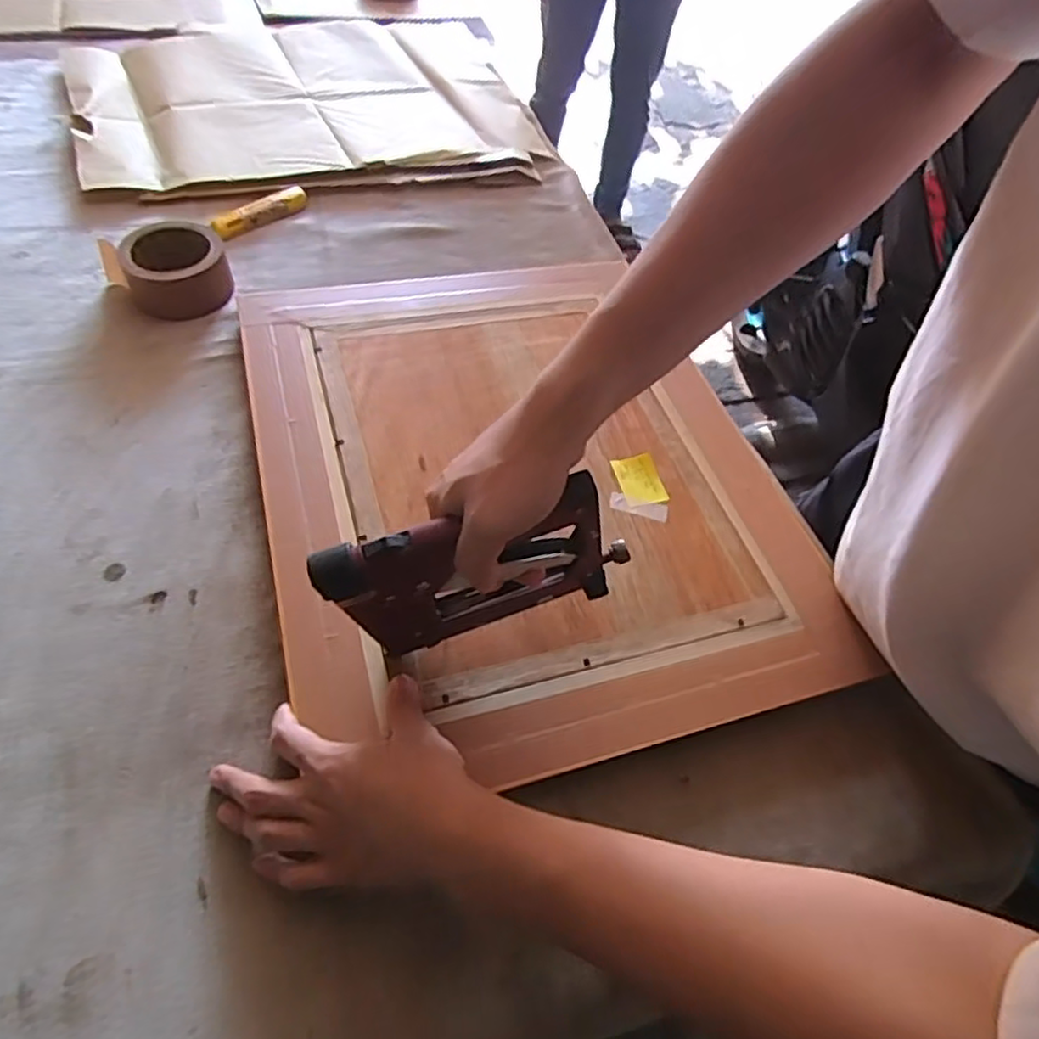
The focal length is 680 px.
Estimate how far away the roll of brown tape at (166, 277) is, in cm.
68.4
